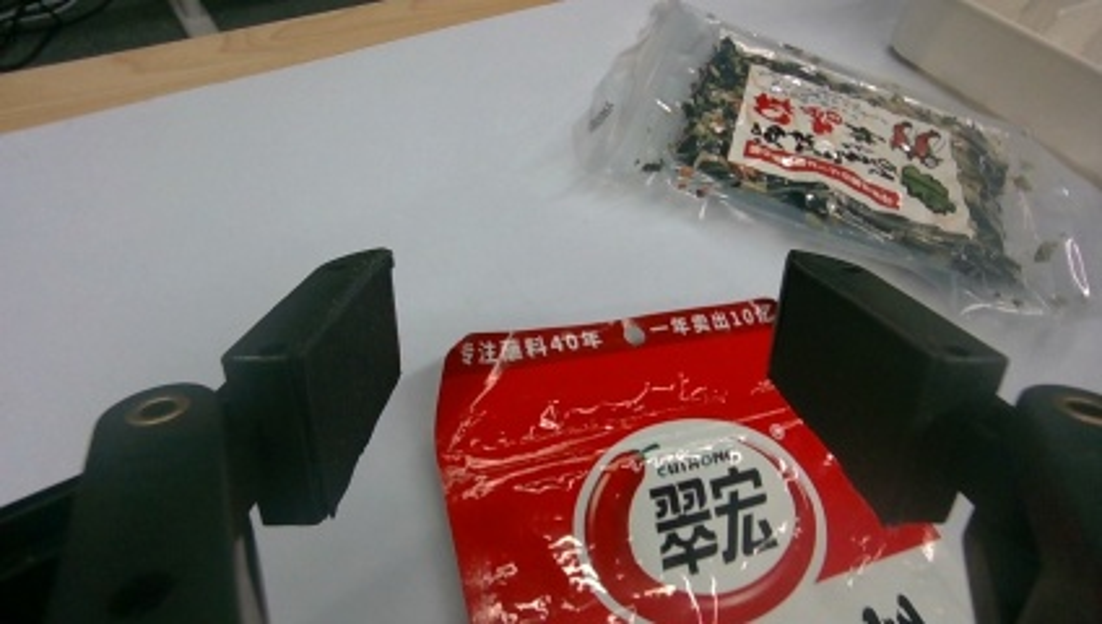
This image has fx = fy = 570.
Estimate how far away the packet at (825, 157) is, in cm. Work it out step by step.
True size: about 24.9 cm
Endpoints: (609, 74), (1082, 257)
Apparent size = sqrt((1082 - 609)^2 + (257 - 74)^2) = 507 px
Distance = focal length * true size / apparent size = 570 * 24.9 / 507 = 28.0 cm
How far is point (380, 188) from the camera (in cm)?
24.4
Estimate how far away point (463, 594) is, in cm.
15.4
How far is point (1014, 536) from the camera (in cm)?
6.2
